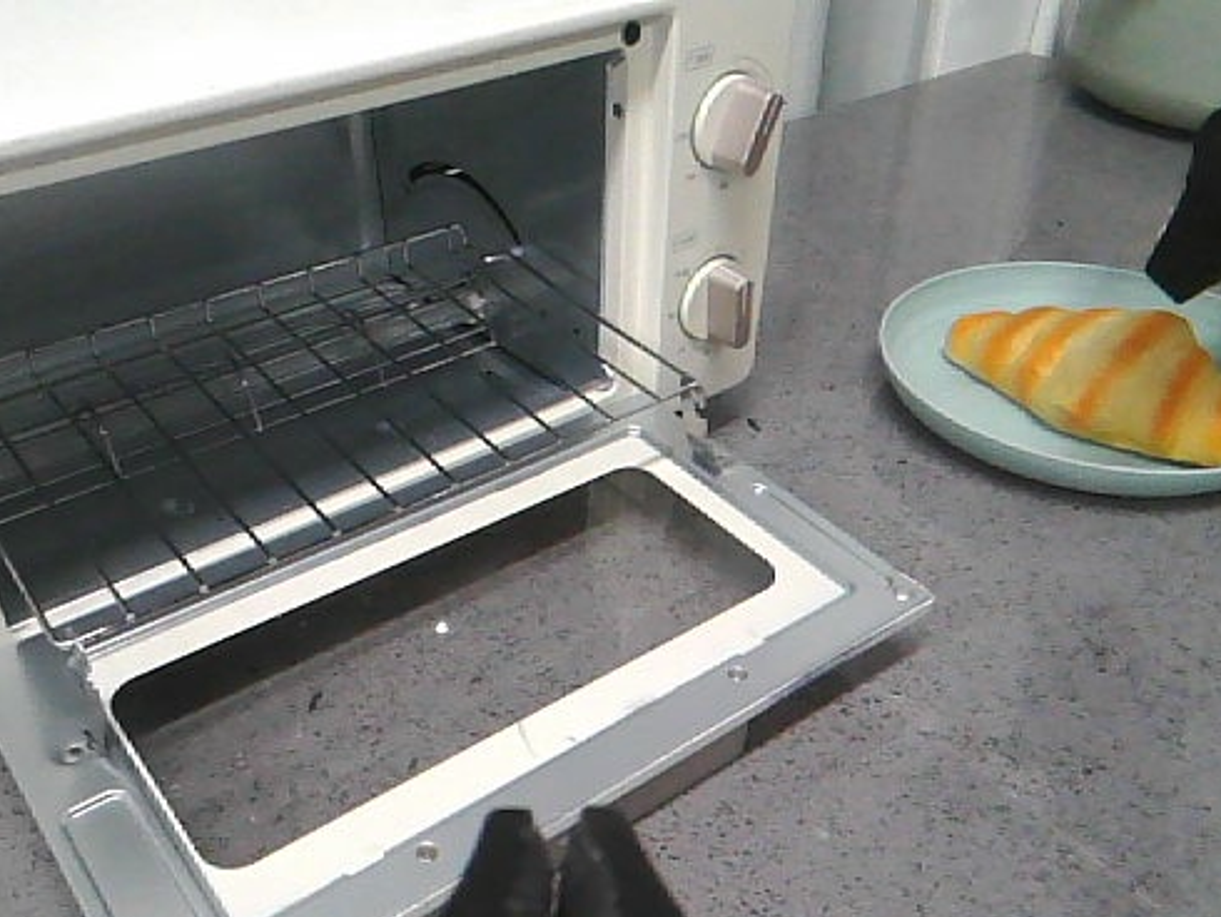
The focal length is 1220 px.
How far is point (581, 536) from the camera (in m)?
0.51
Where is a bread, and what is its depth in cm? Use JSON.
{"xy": [1115, 375], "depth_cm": 54.6}
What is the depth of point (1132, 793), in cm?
40.5
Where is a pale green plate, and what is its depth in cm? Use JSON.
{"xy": [960, 409], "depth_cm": 58.6}
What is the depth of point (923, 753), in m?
0.42
